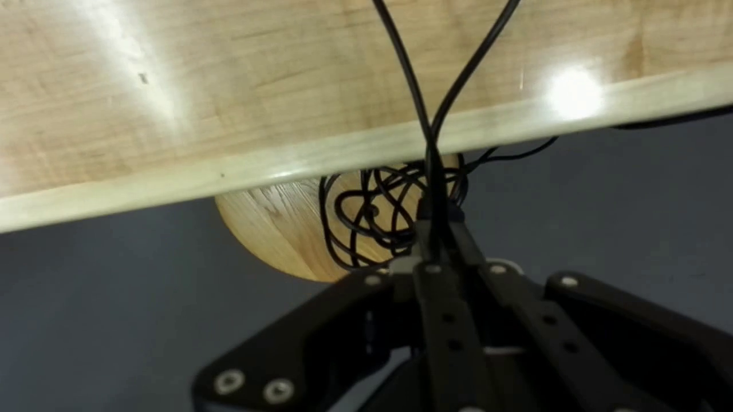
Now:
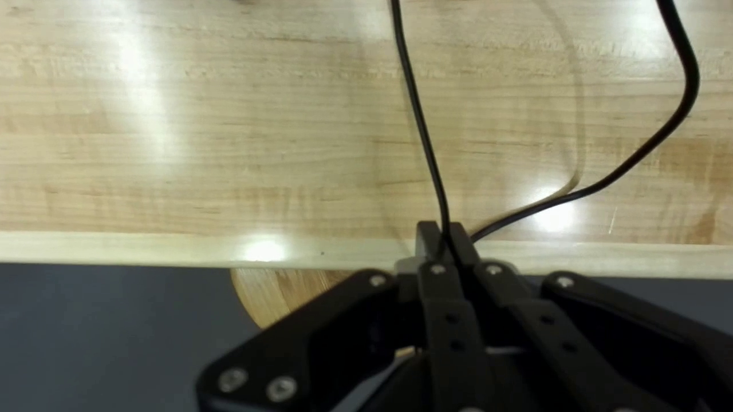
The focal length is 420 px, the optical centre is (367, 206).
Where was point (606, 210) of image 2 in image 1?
[514, 62]
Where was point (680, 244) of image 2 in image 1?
[607, 84]
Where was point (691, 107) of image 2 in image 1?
out of view
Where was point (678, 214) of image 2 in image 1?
[600, 48]
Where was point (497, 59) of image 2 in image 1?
out of view
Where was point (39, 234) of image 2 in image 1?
out of view
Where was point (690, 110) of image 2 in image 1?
out of view
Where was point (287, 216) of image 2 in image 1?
[172, 143]
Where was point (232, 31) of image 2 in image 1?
out of view
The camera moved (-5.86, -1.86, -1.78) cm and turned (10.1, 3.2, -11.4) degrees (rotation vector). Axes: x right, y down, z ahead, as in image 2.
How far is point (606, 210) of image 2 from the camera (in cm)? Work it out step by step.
In image 1: (514, 62)
Lens distortion: small
Corrected for the turn = (514, 62) rotated by (-10.1, -3.2, 11.4) degrees = (500, 170)
Shift in x = 500 − 606 = -106 px
Pixels from centre = 500 − 367 = 133 px
Depth = (focal length × move right − pixels from centre × move ahead) ÷ shift = (420 × (-5.86) − 133 × (-1.78)) ÷ (-106) = (-2461.2 − (-236.74)) ÷ (-106) = -2224.46 ÷ (-106) = 21.0 cm
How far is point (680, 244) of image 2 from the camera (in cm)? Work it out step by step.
In image 1: (607, 84)
Lens distortion: small
Corrected for the turn = (607, 84) rotated by (-10.1, -3.2, 11.4) degrees = (583, 207)
Shift in x = 583 − 680 = -97 px
Pixels from centre = 583 − 367 = 216 px
Depth = (focal length × move right − pixels from centre × move ahead) ÷ shift = (420 × (-5.86) − 216 × (-1.78)) ÷ (-97) = (-2461.2 − (-384.48)) ÷ (-97) = -2076.72 ÷ (-97) = 21.4 cm
